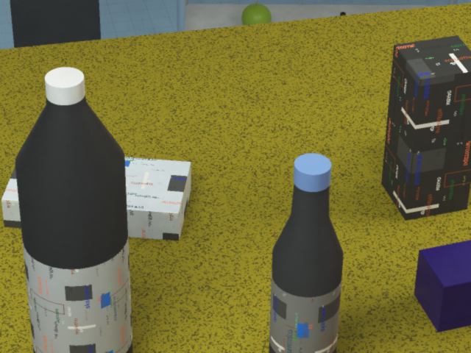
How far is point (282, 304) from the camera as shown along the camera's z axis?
119.4cm

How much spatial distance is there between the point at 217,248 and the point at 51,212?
330 millimetres

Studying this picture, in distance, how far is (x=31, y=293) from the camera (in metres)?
1.185

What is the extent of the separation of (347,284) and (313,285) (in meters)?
0.203

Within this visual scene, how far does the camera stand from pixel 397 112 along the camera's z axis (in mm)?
1422

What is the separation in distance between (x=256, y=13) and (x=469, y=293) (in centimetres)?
200.0

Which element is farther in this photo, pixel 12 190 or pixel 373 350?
pixel 12 190

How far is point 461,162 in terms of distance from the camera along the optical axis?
1.428 meters

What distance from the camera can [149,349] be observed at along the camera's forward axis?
1.292 m

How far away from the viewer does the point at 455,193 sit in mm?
1450

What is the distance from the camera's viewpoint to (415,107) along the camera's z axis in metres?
1.374

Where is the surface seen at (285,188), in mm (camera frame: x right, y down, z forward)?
(53, 13, 1495)

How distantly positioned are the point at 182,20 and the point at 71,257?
80.98 inches

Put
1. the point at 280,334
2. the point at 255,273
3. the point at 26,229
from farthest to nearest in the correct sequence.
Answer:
the point at 255,273, the point at 280,334, the point at 26,229

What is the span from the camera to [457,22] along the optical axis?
5.861ft

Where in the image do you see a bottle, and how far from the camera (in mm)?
(74, 226), 1116 mm

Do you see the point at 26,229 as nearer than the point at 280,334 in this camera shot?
Yes

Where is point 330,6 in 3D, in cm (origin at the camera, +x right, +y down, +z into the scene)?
(22.9, -40.9, 338.0)
